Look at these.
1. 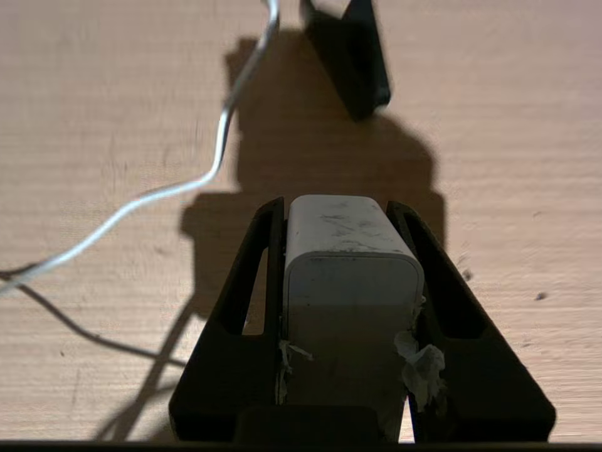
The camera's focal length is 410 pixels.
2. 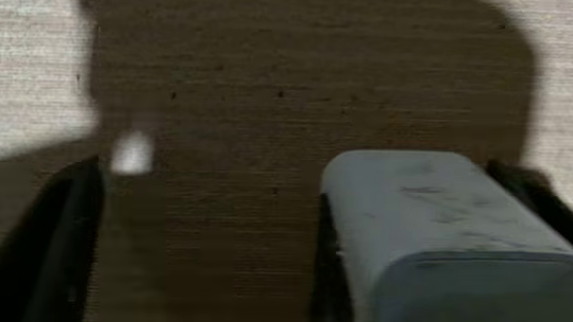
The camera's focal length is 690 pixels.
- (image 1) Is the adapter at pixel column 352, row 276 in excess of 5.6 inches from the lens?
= no
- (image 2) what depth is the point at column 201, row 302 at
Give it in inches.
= 5.8
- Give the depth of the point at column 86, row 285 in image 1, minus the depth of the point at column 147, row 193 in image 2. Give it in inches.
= 2.3
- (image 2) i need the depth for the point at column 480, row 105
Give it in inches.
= 6.2
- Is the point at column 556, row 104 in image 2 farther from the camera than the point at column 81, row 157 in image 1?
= no
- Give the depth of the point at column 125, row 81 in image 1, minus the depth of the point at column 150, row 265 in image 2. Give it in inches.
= 2.9
